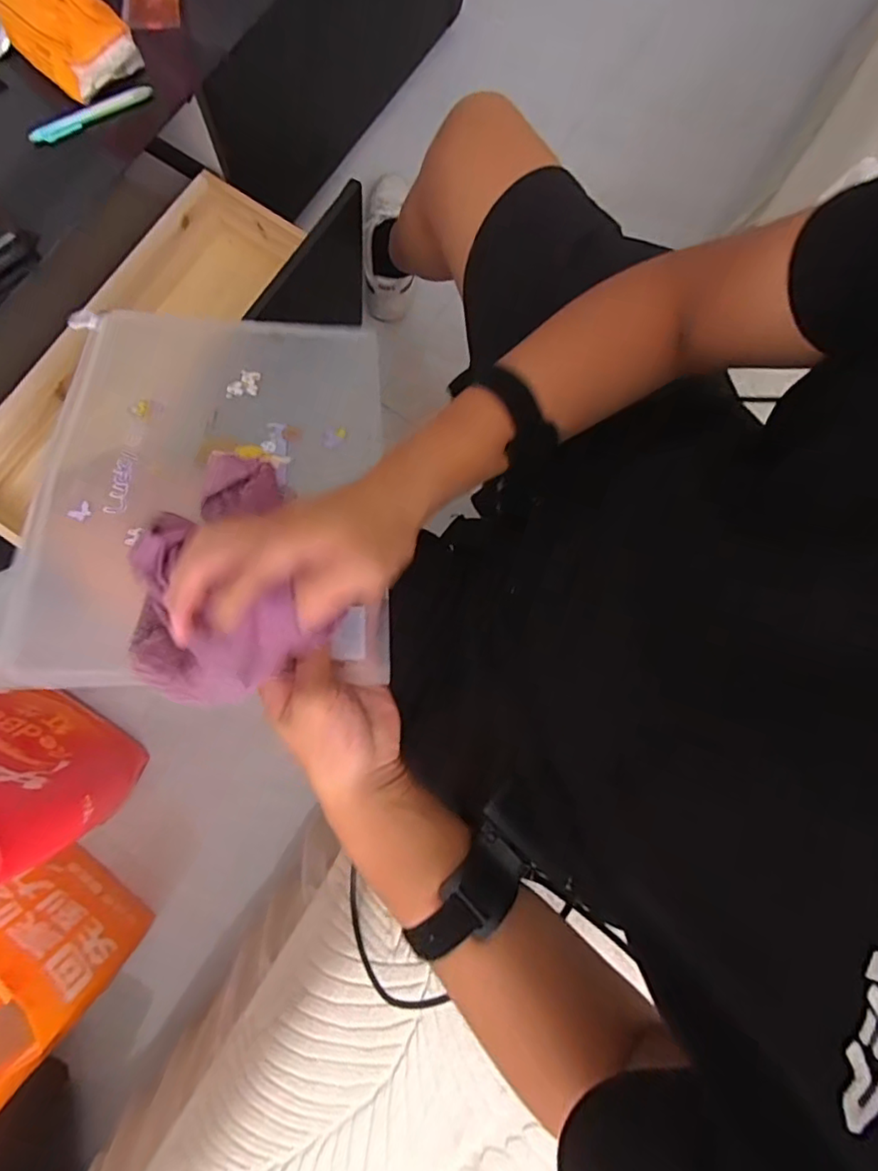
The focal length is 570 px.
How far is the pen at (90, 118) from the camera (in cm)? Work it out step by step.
Opposite edges: (30, 142), (152, 88)
Physical size across the view ≈ 14.5 cm
Size in pixels = √((152 − 30)² + (142 − 88)²) = 133 px
Distance = focal length × physical size / size in pixels = 570 × 14.5 / 133 = 62.1 cm
